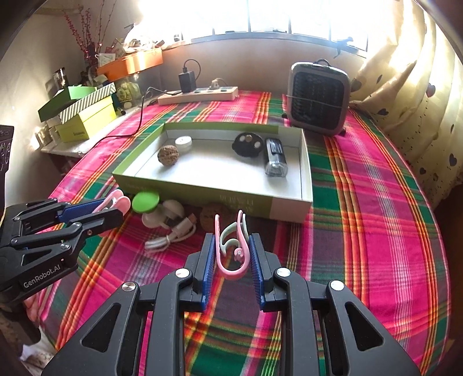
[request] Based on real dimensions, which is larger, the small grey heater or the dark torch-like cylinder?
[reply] The small grey heater
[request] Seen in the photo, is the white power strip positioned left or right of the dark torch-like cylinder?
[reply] Left
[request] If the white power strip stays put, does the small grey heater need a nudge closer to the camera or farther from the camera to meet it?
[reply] Farther
